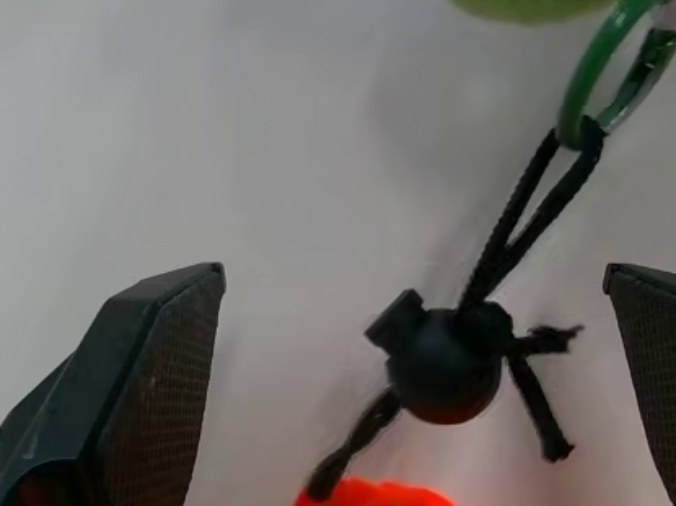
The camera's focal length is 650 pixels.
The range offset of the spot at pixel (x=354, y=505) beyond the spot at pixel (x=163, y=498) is 5.6 centimeters.
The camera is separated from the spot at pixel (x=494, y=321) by 9.4 centimeters.
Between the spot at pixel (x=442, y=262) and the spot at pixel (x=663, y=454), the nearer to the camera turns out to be the spot at pixel (x=663, y=454).
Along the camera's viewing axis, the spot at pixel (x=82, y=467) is 5.8 centimeters out.
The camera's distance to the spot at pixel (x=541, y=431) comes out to 12.0 centimeters.
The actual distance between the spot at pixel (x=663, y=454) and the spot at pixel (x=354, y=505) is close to 6.5 centimeters.
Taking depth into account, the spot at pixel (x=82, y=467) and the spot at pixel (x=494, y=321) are 5.9 centimeters apart.
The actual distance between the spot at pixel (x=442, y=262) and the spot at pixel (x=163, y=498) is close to 8.1 centimeters.
